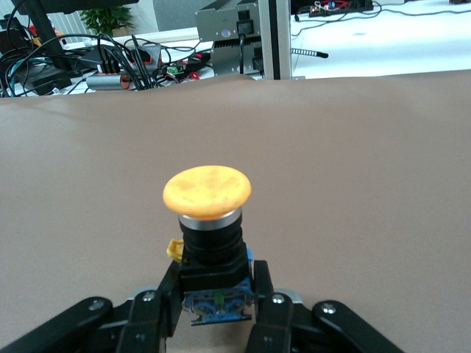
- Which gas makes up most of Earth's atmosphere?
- Nitrogen
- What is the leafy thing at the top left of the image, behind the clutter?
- A green plant
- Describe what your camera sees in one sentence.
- A yellow mushroom-style push button with a black body and blue parts stands between the black gripper fingers over a plain brownish surface, with tangled cables, electronics and a green plant in the background.
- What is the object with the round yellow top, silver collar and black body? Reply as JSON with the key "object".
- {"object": "push button"}
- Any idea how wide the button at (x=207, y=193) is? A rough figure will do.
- 4 centimetres
